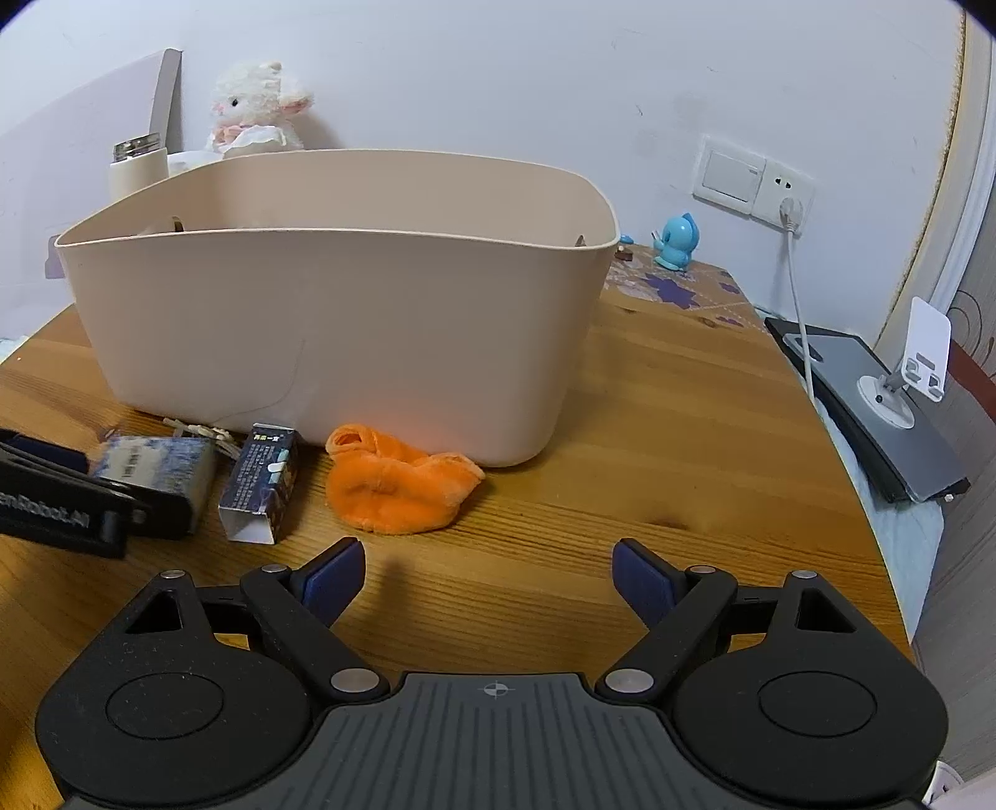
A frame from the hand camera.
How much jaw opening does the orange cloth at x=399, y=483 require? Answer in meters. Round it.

0.04 meters.

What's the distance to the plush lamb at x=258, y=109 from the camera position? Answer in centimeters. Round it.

40 centimeters.

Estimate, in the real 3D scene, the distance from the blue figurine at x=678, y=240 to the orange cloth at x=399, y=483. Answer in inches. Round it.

18 inches.

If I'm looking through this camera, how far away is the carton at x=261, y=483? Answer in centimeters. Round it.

17 centimeters.

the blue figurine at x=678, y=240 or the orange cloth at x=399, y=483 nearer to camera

The orange cloth.

